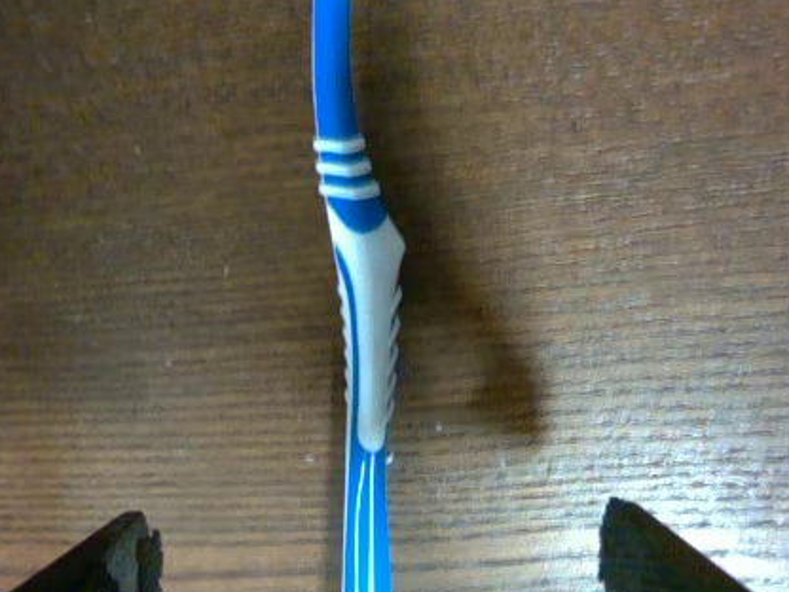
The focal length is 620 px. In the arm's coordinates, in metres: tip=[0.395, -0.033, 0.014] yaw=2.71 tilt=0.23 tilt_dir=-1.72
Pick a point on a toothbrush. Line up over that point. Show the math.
Toothbrush: at (368, 245)
Going straight down, the gripper lands at: (358, 494)
Offset right in the image ≈ 0.001 m
Offset up in the image ≈ 0.045 m
Image right, in the arm's axes = (cos(yaw), sin(yaw)) = (cos(2.71), sin(2.71)) = (-0.908, 0.418)
Image up, in the arm's axes = (-sin(yaw), cos(yaw)) = (-0.418, -0.908)
Move = offset right · image right + offset up · image up = 0.001 · (-0.908, 0.418) + 0.045 · (-0.418, -0.908) = (-0.020, -0.040) m
Goal = tip + move = (0.395, -0.033) + (-0.020, -0.040) = (0.375, -0.073) m
Length of the move = √((-0.020)² + (-0.040)²) = 0.045 m
Lined up already (within 0.02 m)? 0.045 ≥ 0.02, so no
